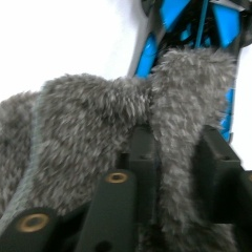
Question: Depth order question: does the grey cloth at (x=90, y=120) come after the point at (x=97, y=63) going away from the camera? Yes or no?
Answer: No.

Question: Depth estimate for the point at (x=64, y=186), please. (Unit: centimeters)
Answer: I'd estimate 10cm.

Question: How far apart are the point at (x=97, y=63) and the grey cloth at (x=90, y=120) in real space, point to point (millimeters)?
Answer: Best guess: 71mm.

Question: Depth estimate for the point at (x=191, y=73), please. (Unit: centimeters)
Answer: I'd estimate 10cm.

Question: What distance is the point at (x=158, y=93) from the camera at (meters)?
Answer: Roughly 0.10m.

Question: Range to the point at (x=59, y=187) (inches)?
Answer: The camera is 4in from the point at (x=59, y=187).

